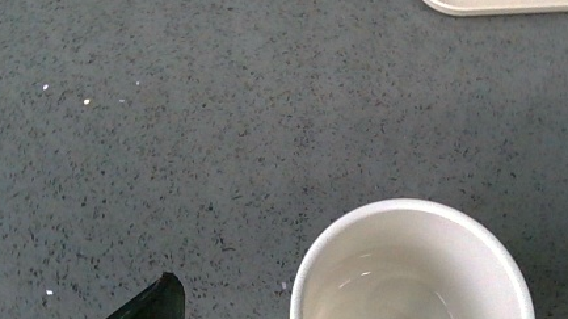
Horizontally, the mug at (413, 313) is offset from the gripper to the right.
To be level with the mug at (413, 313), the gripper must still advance 5.0 inches.
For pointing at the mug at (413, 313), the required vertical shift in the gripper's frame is down.
